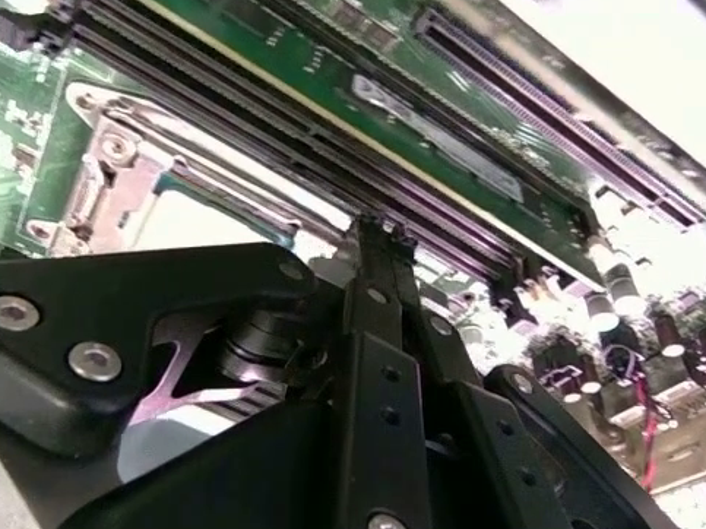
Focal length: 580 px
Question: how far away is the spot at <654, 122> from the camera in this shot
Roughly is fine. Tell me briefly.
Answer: Seen from the camera, the spot at <654, 122> lies at a depth of 7 centimeters.

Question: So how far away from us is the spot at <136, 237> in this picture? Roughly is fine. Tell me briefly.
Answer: Along the camera's viewing axis, the spot at <136, 237> is 17 centimeters out.

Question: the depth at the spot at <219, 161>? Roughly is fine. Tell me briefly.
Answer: The depth of the spot at <219, 161> is 16 centimeters.

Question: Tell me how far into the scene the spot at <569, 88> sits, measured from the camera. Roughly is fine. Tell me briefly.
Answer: The spot at <569, 88> sits 7 centimeters from the camera.

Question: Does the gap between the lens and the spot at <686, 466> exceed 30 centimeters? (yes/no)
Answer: No.

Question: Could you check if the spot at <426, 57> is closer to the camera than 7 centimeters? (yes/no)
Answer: No.

